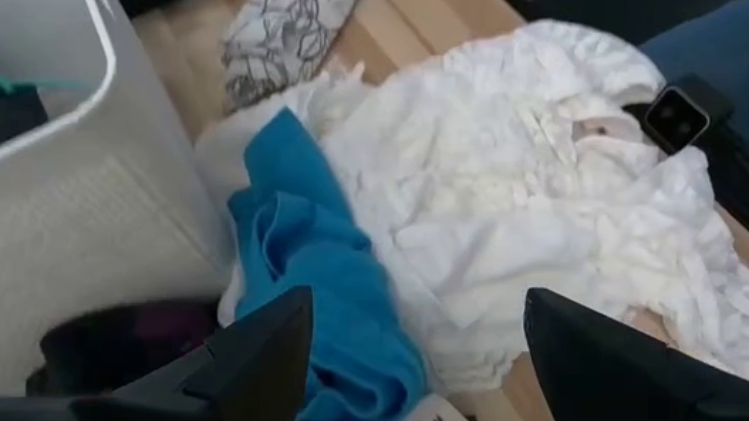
From this vantage point, how far off is the blue shirt at pixel column 310, row 272, in cm? Format: JSON -> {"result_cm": 26.1}
Left or right of the gripper: the blue shirt at pixel column 310, row 272? Format: JSON -> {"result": "left"}
